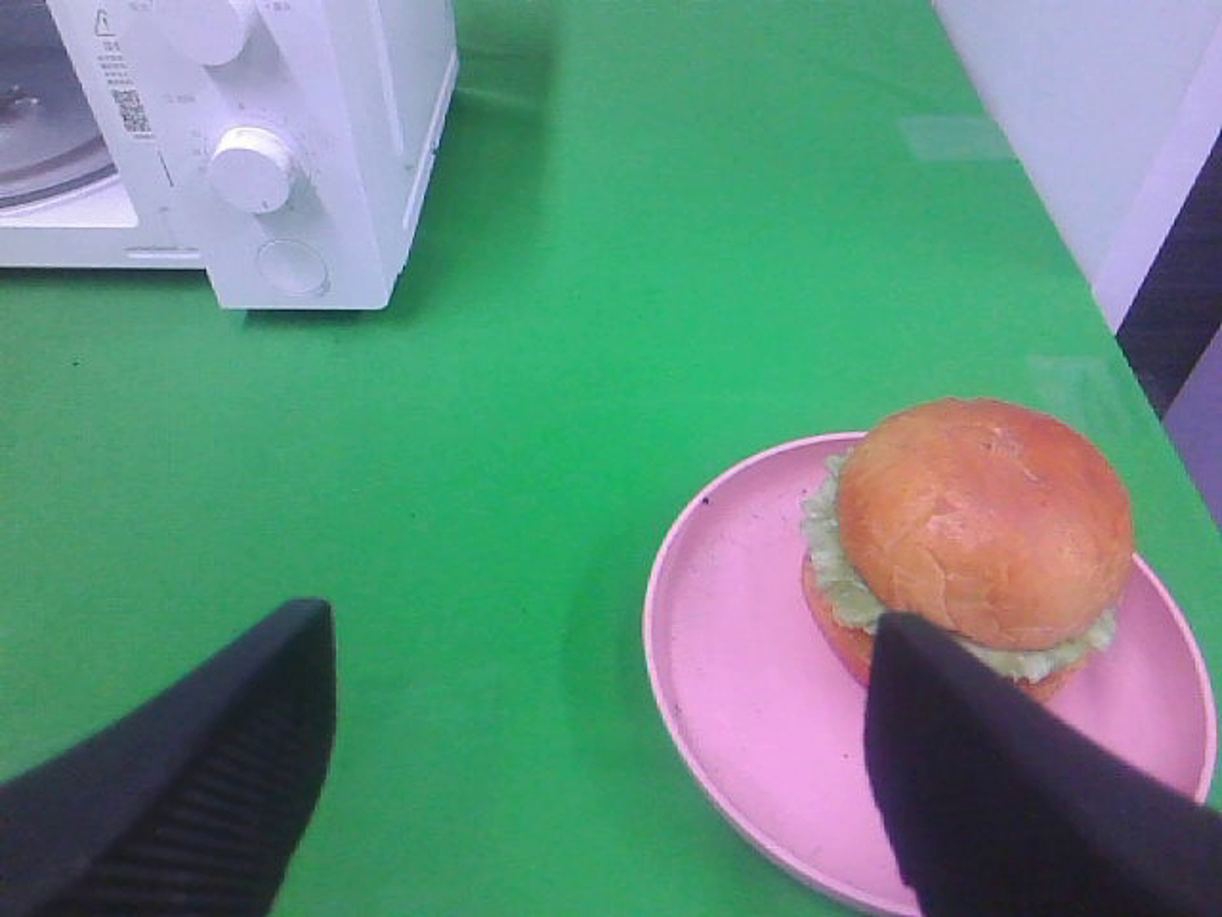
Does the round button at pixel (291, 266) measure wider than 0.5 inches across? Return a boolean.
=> True
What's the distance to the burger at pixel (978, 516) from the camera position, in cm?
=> 31.9 centimeters
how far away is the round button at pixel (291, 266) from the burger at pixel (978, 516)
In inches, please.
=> 14.0 inches
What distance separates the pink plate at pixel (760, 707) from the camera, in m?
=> 0.372 meters
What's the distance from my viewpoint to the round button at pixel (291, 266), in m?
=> 0.496 meters
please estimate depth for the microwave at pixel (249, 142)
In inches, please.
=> 17.1 inches
